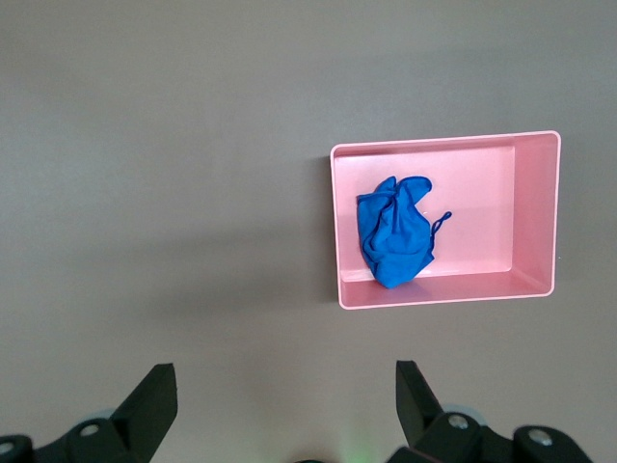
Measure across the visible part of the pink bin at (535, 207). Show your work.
Physical size ≈ 32.8 cm
Edges: (335, 227), (556, 213)
Apparent size = √((556 − 335)² + (227 − 213)²) = 221 px
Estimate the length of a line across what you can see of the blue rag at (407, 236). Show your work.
Physical size ≈ 15.4 cm
Edges: (376, 187), (426, 266)
Apparent size = √((426 − 376)² + (266 − 187)²) = 93 px
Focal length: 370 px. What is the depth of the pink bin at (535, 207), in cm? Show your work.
Depth = focal length × physical size ÷ apparent size = 370 × 32.8 ÷ 221 = 54.9 cm
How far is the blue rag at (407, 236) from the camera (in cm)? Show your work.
Depth = focal length × physical size ÷ apparent size = 370 × 15.4 ÷ 93 = 61.3 cm
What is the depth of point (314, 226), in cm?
62.9
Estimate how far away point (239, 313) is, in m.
0.657
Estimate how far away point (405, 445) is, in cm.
70.1
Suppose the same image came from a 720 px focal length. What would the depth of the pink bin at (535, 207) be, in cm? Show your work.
Depth = focal length × physical size ÷ apparent size = 720 × 32.8 ÷ 221 = 106.9 cm
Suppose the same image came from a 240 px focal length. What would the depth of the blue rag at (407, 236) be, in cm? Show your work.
Depth = focal length × physical size ÷ apparent size = 240 × 15.4 ÷ 93 = 39.7 cm
